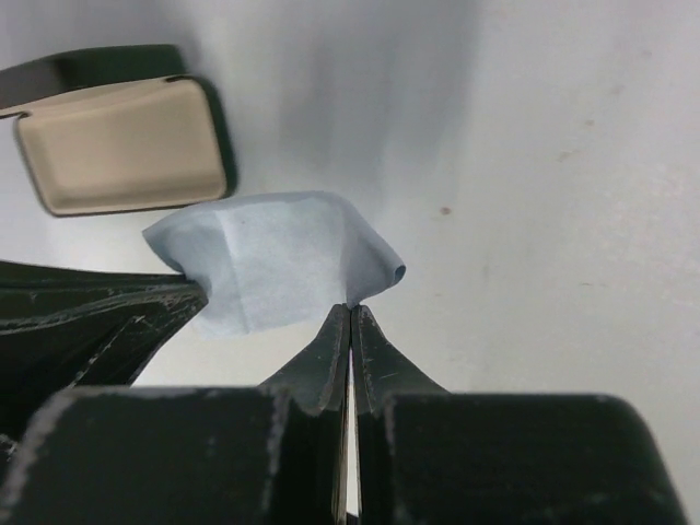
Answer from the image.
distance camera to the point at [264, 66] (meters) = 0.22
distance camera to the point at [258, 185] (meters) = 0.25
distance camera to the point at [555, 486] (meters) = 0.03
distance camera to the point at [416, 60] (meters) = 0.19
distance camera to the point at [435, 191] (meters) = 0.21
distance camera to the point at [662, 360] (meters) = 0.20
